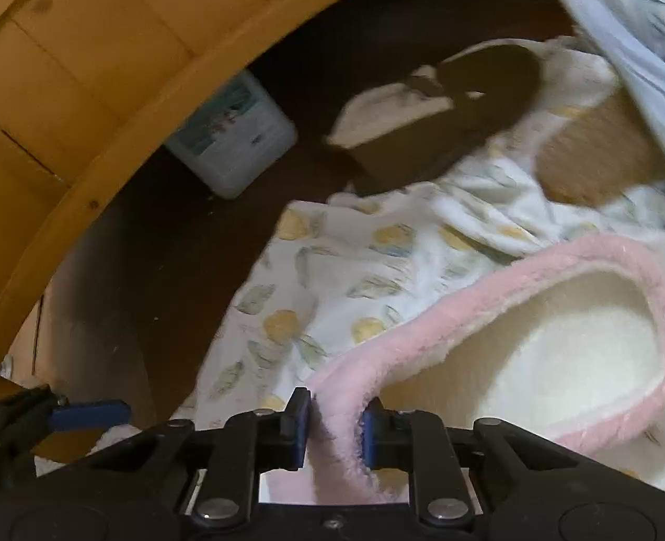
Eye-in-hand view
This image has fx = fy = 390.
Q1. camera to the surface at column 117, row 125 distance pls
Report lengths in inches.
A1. 10.4 in

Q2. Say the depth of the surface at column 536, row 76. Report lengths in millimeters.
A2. 310 mm

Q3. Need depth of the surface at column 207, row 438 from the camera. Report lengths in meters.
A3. 0.085 m

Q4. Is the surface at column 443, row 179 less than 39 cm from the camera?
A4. yes

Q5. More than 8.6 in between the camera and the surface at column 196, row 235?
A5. yes

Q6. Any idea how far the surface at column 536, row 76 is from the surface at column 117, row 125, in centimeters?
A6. 37.9 cm

